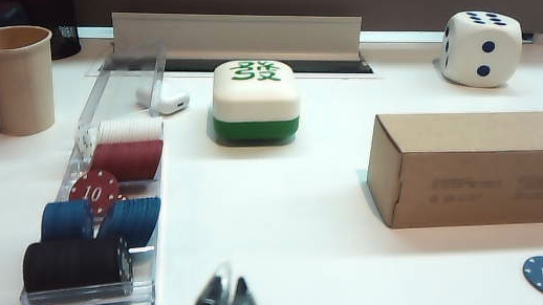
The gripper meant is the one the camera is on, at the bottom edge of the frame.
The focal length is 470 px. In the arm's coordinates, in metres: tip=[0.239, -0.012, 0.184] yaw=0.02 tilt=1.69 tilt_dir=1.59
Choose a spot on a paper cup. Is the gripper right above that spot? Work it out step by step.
Paper cup: pixel (13, 79)
Going straight down, the gripper lands: below the image
Error right in the image ≈ -0.236 m
Error up in the image ≈ 0.346 m
Image right, in the arm's axes = (cos(yaw), sin(yaw)) = (cos(0.02), sin(0.02)) = (1.000, 0.020)
Image up, in the arm's axes = (-sin(yaw), cos(yaw)) = (-0.020, 1.000)
Move = error right · image right + error up · image up = -0.236 · (1.000, 0.020) + 0.346 · (-0.020, 1.000) = (-0.243, 0.341) m
New position = tip + move = (0.239, -0.012) + (-0.243, 0.341) = (-0.004, 0.329) m
Distance to move = √((-0.243)² + 0.341²) = 0.419 m
Lined up (within 0.02 m)? 0.419 ≥ 0.02, so no
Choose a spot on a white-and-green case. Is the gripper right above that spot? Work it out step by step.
White-and-green case: pixel (254, 100)
Going straight down, the gripper lands: below the image
Error right in the image ≈ -0.012 m
Error up in the image ≈ 0.344 m
Image right, in the arm's axes = (cos(yaw), sin(yaw)) = (cos(0.02), sin(0.02)) = (1.000, 0.020)
Image up, in the arm's axes = (-sin(yaw), cos(yaw)) = (-0.020, 1.000)
Move = error right · image right + error up · image up = -0.012 · (1.000, 0.020) + 0.344 · (-0.020, 1.000) = (-0.019, 0.344) m
New position = tip + move = (0.239, -0.012) + (-0.019, 0.344) = (0.220, 0.332) m
Distance to move = √((-0.019)² + 0.344²) = 0.345 m
Lined up (within 0.02 m)? 0.345 ≥ 0.02, so no
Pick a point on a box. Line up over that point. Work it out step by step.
Box: pixel (484, 168)
Going straight down, the gripper lands: below the image
Error right in the image ≈ 0.163 m
Error up in the image ≈ 0.239 m
Image right, in the arm's axes = (cos(yaw), sin(yaw)) = (cos(0.02), sin(0.02)) = (1.000, 0.020)
Image up, in the arm's axes = (-sin(yaw), cos(yaw)) = (-0.020, 1.000)
Move = error right · image right + error up · image up = 0.163 · (1.000, 0.020) + 0.239 · (-0.020, 1.000) = (0.158, 0.242) m
New position = tip + move = (0.239, -0.012) + (0.158, 0.242) = (0.397, 0.230) m
Distance to move = √(0.158² + 0.242²) = 0.289 m
Lined up before the move (within 0.02 m)? 0.289 ≥ 0.02, so no
